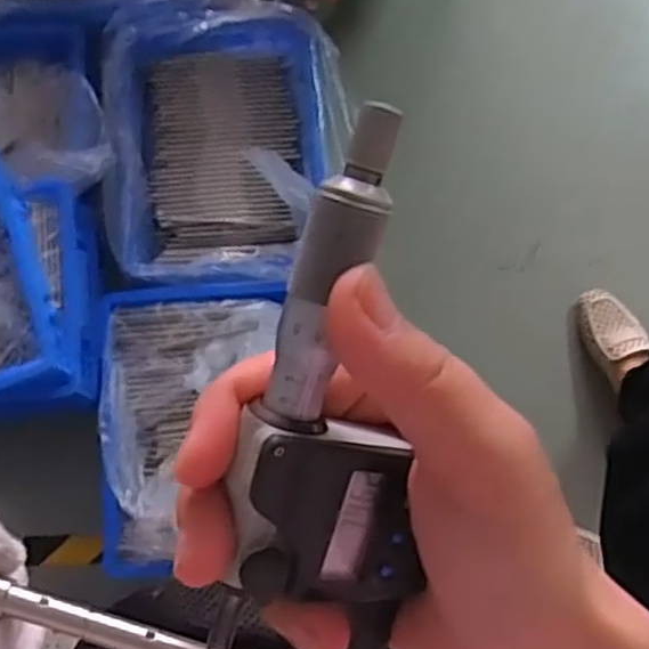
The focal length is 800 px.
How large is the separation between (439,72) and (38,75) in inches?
24.18

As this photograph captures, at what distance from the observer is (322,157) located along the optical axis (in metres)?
1.183

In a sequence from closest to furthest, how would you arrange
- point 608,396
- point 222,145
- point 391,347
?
point 391,347 → point 608,396 → point 222,145

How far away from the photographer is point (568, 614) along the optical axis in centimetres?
17.7

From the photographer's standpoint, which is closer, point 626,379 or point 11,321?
point 11,321

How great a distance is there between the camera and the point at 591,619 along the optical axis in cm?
18.0

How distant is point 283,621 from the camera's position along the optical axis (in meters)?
0.191

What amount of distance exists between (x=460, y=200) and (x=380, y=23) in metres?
0.315

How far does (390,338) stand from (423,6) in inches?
49.01

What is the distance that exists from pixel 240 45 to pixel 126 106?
19.7 cm

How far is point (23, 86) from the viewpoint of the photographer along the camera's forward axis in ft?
4.014

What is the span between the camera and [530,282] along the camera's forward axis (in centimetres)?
121.8

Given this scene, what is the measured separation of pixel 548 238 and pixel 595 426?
285mm

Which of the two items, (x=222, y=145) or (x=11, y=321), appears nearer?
(x=11, y=321)

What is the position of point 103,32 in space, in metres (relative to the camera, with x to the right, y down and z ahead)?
(-0.326, -0.429, 1.194)

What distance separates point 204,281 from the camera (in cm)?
113.2

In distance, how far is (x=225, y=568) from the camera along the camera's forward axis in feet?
0.613

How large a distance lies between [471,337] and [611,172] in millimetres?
311

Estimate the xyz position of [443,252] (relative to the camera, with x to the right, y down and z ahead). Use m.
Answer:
(0.186, -0.112, 1.265)

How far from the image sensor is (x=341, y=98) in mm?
1172

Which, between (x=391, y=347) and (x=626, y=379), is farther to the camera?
(x=626, y=379)

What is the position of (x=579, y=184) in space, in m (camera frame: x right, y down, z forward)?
(0.374, -0.205, 1.185)

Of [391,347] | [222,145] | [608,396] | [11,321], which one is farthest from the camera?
[222,145]
